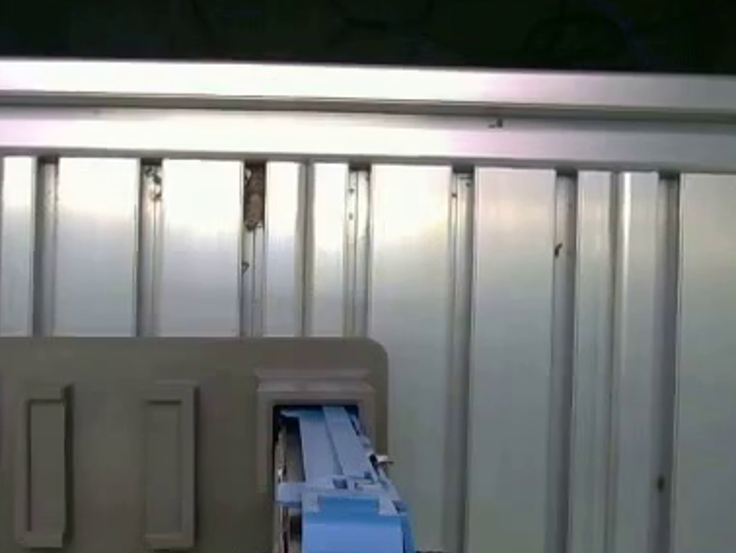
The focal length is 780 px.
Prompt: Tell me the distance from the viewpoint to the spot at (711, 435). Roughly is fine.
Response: 0.31 m

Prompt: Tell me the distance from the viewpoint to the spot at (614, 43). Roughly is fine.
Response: 1.15 m

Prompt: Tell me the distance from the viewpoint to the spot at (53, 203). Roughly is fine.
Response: 0.29 m

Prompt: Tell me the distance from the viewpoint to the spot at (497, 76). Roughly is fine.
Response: 0.30 m

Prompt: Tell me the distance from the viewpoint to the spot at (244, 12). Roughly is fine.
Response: 1.11 m

